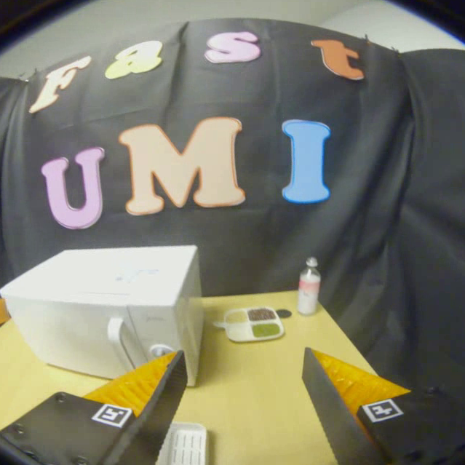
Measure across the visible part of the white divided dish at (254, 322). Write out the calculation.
Physical size: about 16.9 cm
Opposite edges: (220, 327), (281, 322)
Size in pixels = sqrt((281 - 220)^2 + (327 - 322)^2) = 61 px
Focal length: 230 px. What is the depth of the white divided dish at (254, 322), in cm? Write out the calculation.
Depth = focal length * physical size / size in pixels = 230 * 16.9 / 61 = 63.7 cm
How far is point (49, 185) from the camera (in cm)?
59.3
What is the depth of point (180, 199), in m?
0.661
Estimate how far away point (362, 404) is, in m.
0.071
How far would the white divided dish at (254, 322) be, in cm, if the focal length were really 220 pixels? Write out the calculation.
Depth = focal length * physical size / size in pixels = 220 * 16.9 / 61 = 61.0 cm
